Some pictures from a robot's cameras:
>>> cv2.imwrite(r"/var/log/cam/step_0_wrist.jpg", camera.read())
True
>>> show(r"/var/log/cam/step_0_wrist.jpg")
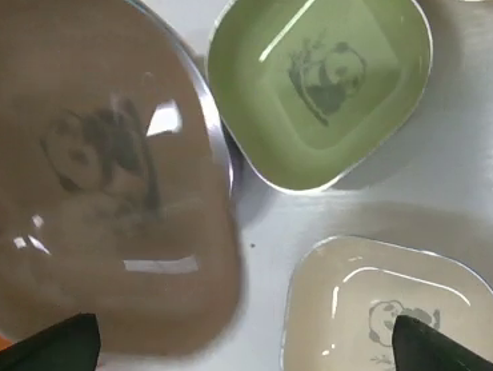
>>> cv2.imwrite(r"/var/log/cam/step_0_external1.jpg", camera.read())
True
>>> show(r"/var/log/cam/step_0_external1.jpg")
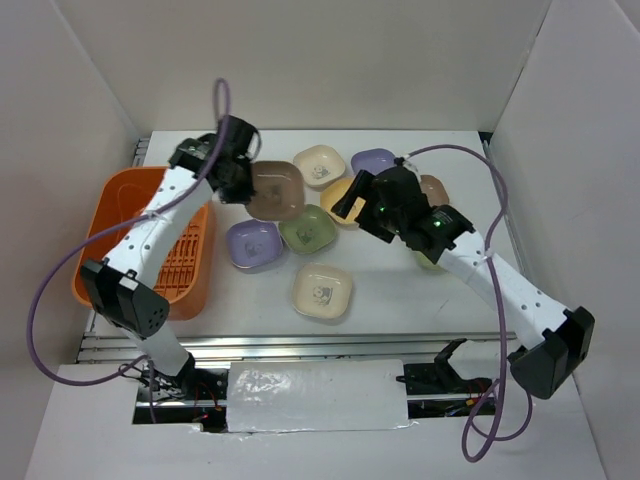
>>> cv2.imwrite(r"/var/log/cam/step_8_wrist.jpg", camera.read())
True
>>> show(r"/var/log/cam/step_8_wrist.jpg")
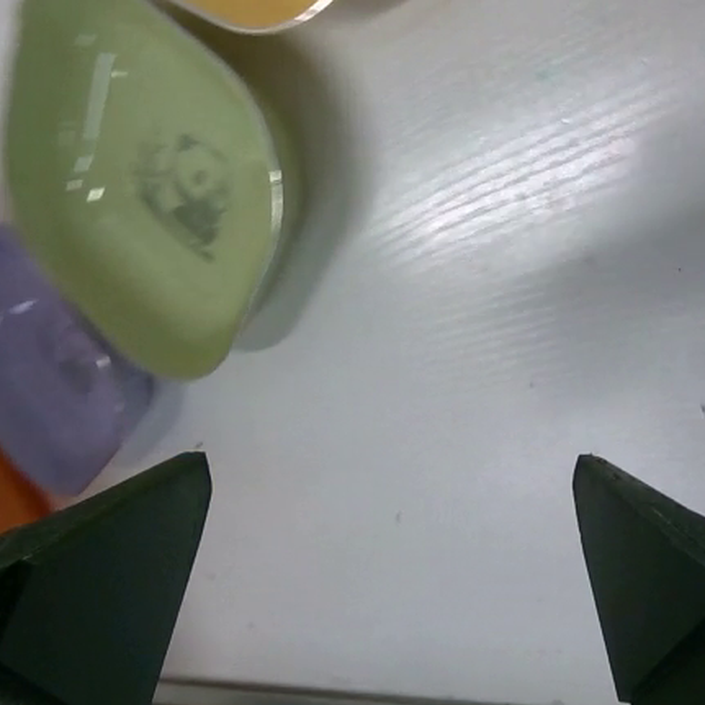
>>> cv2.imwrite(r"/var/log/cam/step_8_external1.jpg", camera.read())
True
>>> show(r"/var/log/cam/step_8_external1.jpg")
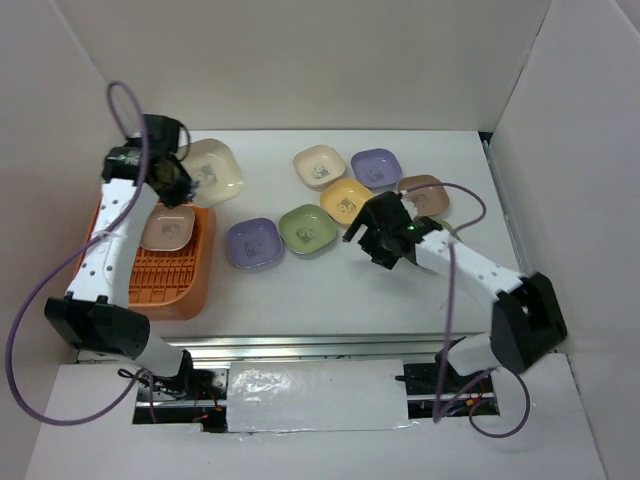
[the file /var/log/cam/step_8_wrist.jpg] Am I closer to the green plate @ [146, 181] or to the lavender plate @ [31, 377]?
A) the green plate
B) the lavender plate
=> A)
